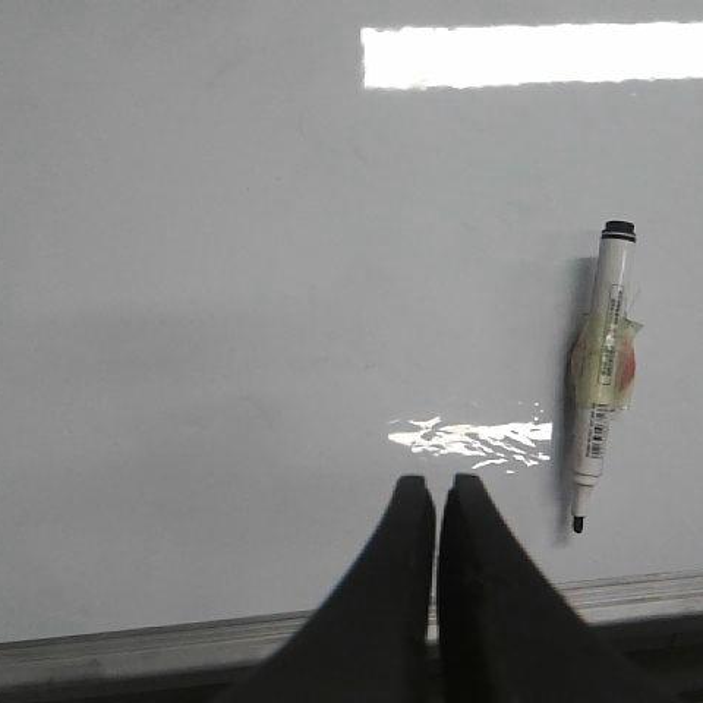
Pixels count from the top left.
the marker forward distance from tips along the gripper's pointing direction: 19 cm.
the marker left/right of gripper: Right.
